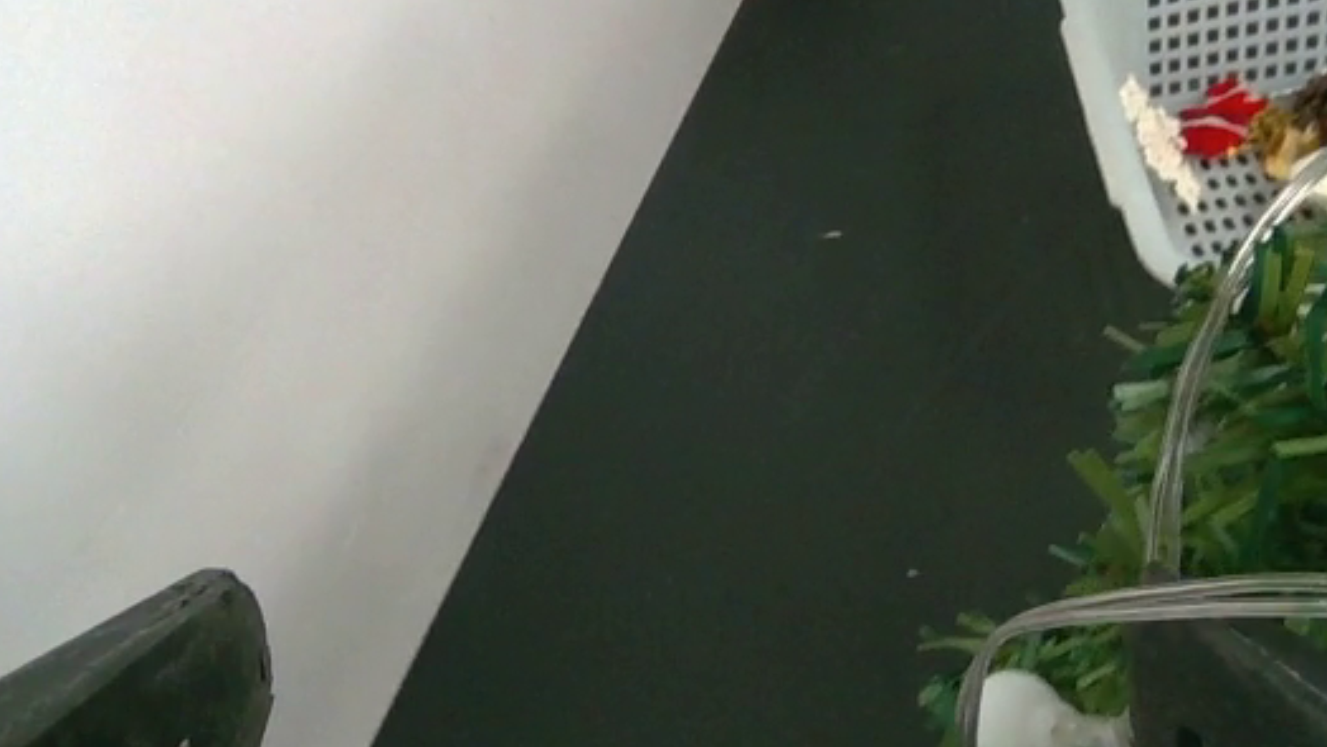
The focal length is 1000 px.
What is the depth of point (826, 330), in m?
0.559
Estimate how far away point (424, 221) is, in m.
0.483
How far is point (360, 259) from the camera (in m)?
0.447
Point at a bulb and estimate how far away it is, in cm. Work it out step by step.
Pixel: (1026, 722)
Edges: (978, 726), (1080, 726)
Apparent span = 1080 - 978 = 102 px
Real span ≈ 1.5 cm
Depth = focal length · real span / apparent span = 1000 · 1.5 / 102 = 14.7 cm
